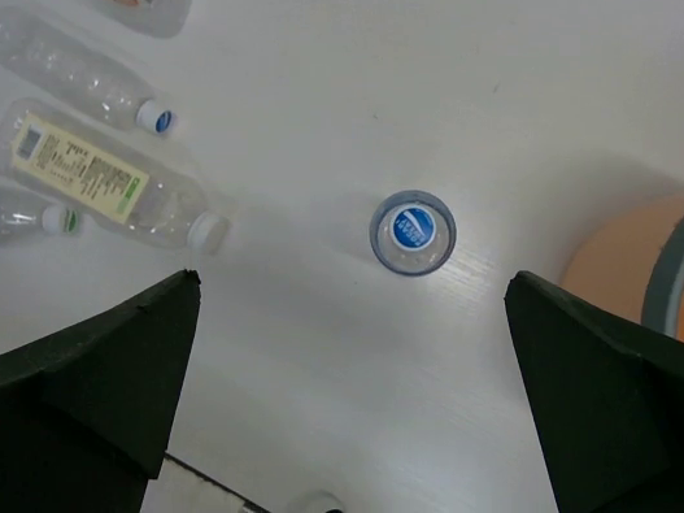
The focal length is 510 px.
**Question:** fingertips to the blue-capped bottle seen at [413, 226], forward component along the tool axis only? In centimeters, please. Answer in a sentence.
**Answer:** Counting only the direction the gripper points, the blue-capped bottle seen at [413, 226] is ahead of the jaw tips by 11.3 centimeters.

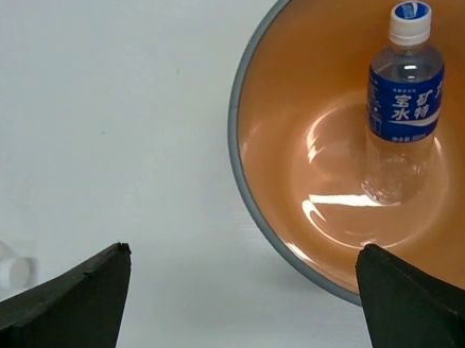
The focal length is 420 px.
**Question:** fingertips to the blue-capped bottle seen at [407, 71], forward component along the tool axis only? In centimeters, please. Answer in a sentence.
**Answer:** Counting only the direction the gripper points, the blue-capped bottle seen at [407, 71] is ahead of the jaw tips by 19.2 centimeters.

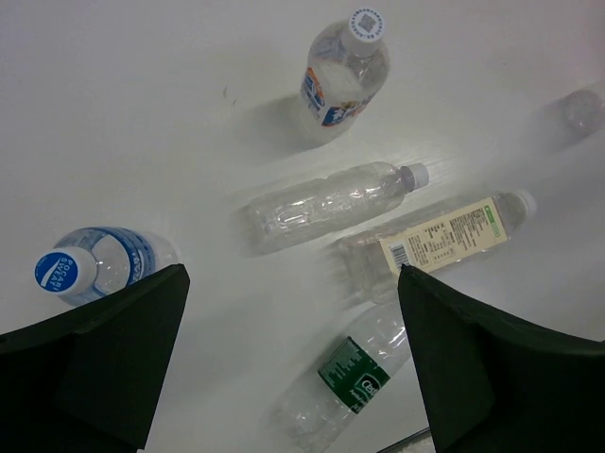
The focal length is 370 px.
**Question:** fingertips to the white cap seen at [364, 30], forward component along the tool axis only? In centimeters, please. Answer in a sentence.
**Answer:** Counting only the direction the gripper points, the white cap seen at [364, 30] is ahead of the jaw tips by 20.6 centimeters.

